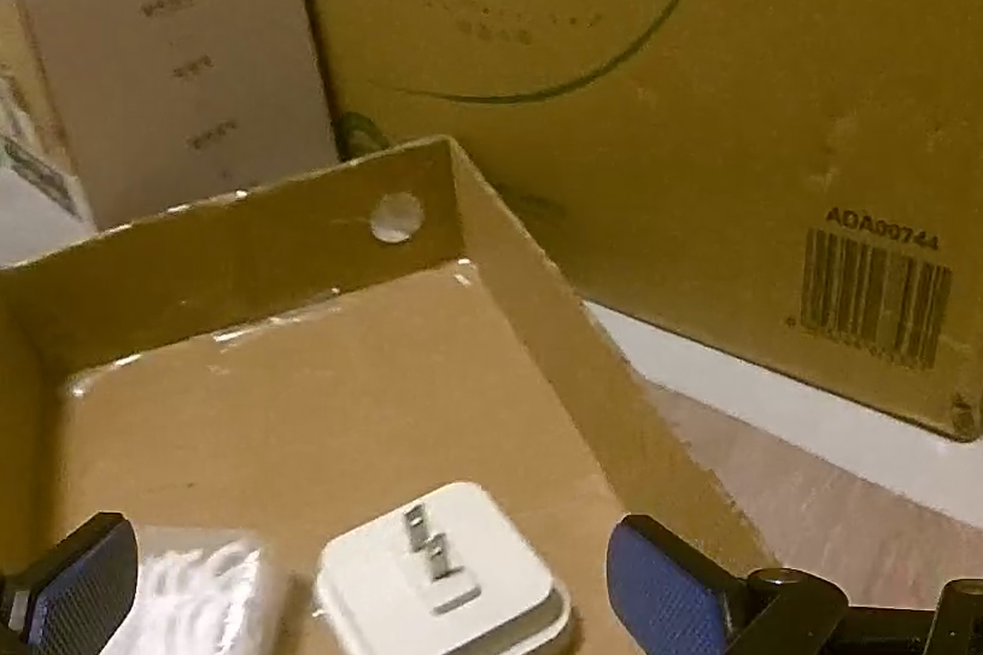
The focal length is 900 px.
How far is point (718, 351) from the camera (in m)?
0.346
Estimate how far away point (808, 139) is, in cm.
26.5
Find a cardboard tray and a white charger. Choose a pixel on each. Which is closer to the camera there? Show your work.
Cardboard tray: at (298, 356), depth: about 39.2 cm
White charger: at (445, 613), depth: about 24.0 cm
Compare the depths: 24.0 < 39.2
Closer: white charger
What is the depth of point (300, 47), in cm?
41.9
